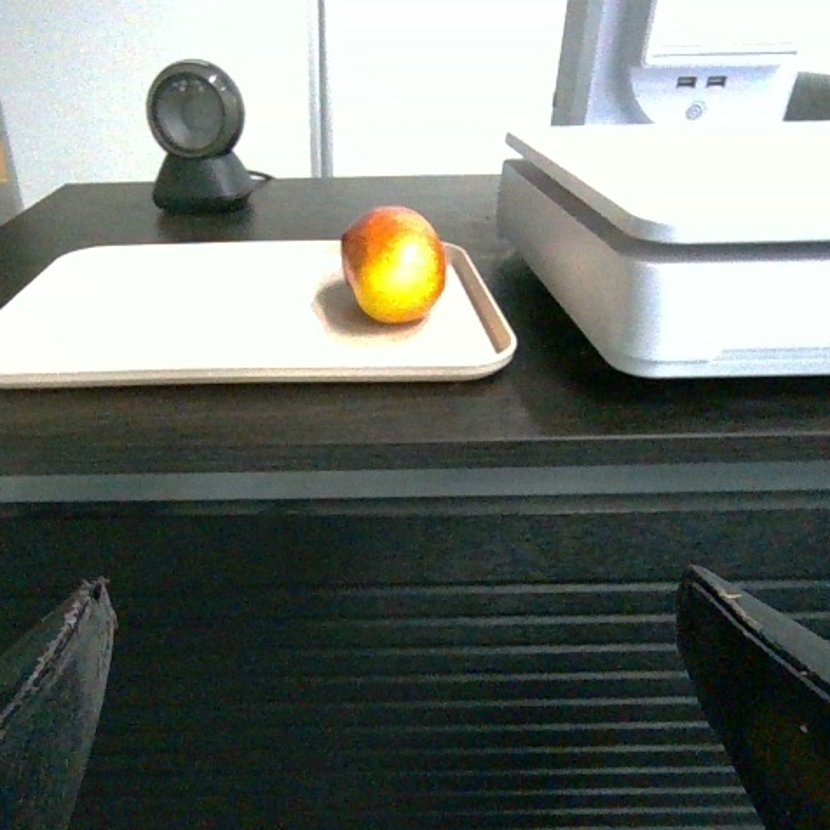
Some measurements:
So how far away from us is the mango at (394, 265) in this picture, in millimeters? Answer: I'd estimate 407 mm.
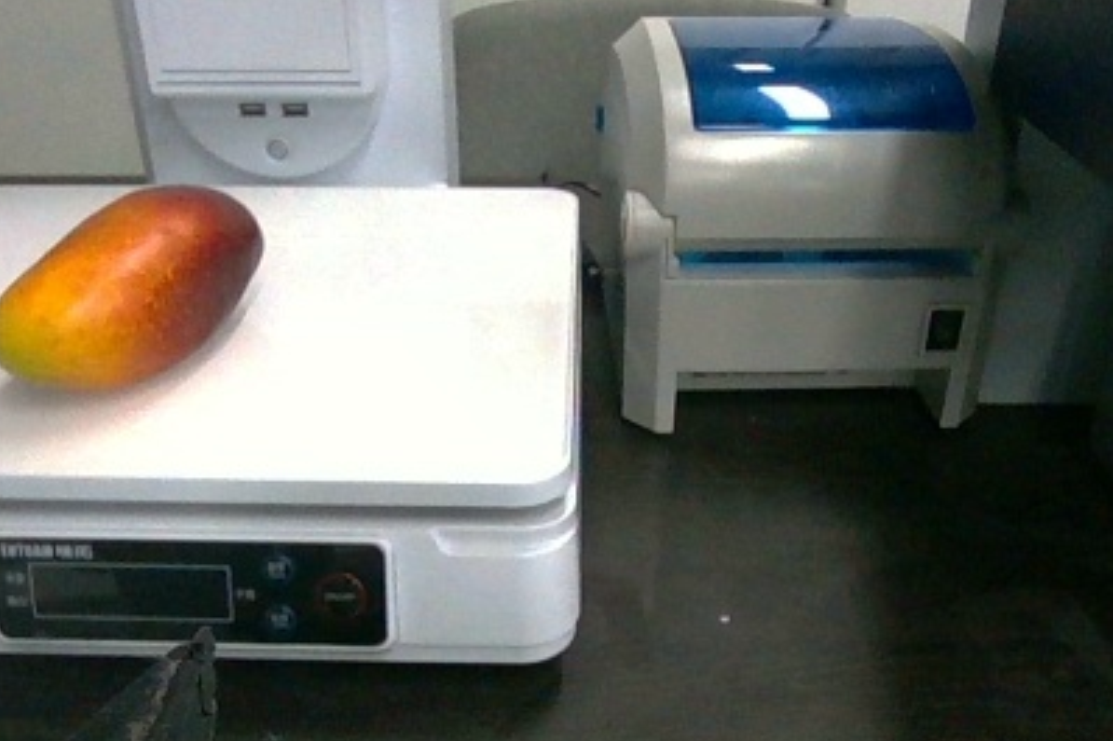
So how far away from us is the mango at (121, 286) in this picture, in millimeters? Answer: I'd estimate 385 mm.
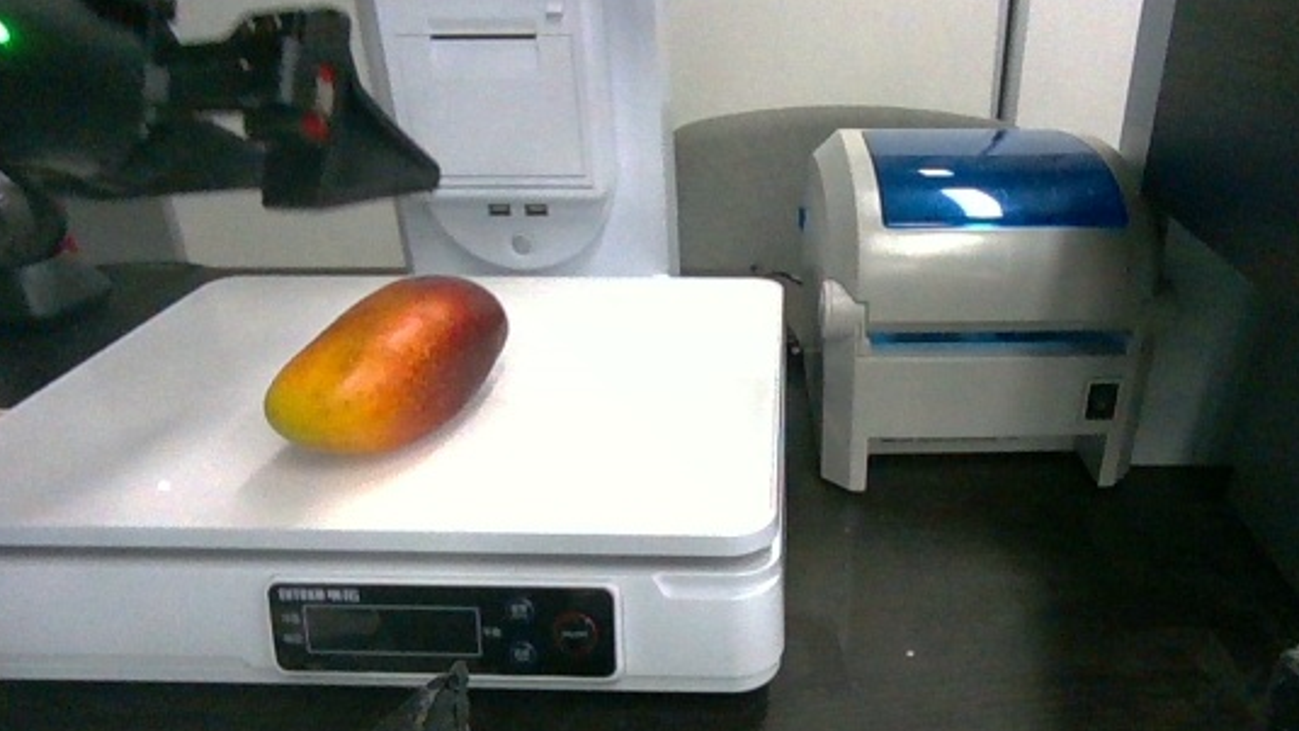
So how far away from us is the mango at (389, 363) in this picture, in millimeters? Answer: I'd estimate 385 mm.
